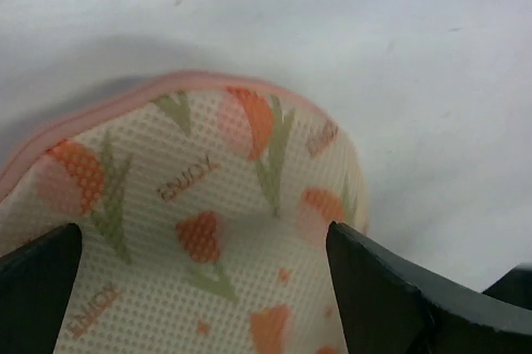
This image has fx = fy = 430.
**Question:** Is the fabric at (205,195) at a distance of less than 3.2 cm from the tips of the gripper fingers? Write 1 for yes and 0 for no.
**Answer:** 1

